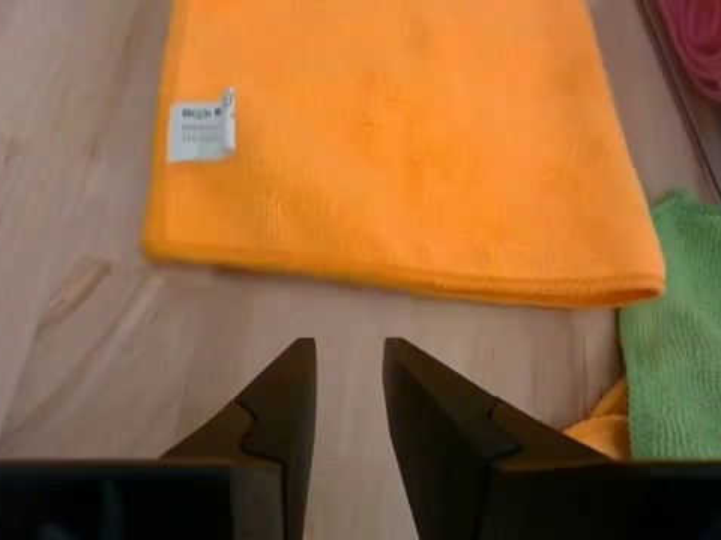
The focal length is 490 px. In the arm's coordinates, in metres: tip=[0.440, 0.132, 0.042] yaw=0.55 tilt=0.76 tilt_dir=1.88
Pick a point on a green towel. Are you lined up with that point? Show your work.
Green towel: at (706, 336)
Spot straight below the gripper: (307, 387)
Gap right in the image ≈ 0.146 m
Gap up in the image ≈ 0.021 m
Image right, in the arm's axes = (cos(yaw), sin(yaw)) = (cos(0.55), sin(0.55)) = (0.853, 0.523)
Image up, in the arm's axes = (-sin(yaw), cos(yaw)) = (-0.523, 0.853)
Move = gap right × image right + gap up × image up = 0.146 × (0.853, 0.523) + 0.021 × (-0.523, 0.853) = (0.114, 0.094) m
New position = tip + move = (0.440, 0.132) + (0.114, 0.094) = (0.554, 0.226) m
Length of the move = √(0.114² + 0.094²) = 0.148 m
Lined up (within 0.02 m)? 0.148 ≥ 0.02, so no
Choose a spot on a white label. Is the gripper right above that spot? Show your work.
White label: at (202, 120)
Spot straight below the gripper: (307, 387)
Gap right in the image ≈ -0.041 m
Gap up in the image ≈ 0.088 m
Image right, in the arm's axes = (cos(yaw), sin(yaw)) = (cos(0.55), sin(0.55)) = (0.853, 0.523)
Image up, in the arm's axes = (-sin(yaw), cos(yaw)) = (-0.523, 0.853)
Move = gap right × image right + gap up × image up = -0.041 × (0.853, 0.523) + 0.088 × (-0.523, 0.853) = (-0.081, 0.054) m
New position = tip + move = (0.440, 0.132) + (-0.081, 0.054) = (0.359, 0.186) m
Length of the move = √((-0.081)² + 0.054²) = 0.097 m
Lined up (within 0.02 m)? 0.097 ≥ 0.02, so no
